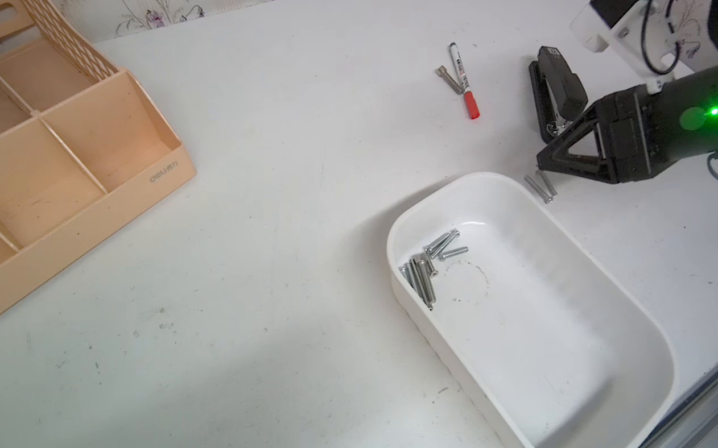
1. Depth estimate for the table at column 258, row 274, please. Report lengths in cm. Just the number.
38.5
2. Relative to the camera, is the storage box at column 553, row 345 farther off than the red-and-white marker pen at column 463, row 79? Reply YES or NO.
NO
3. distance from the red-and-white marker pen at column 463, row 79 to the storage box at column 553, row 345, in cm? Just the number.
35.4
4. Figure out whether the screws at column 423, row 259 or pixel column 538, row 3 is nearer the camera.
screws at column 423, row 259
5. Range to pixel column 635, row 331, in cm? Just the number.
30.9
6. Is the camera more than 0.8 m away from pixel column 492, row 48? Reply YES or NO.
NO
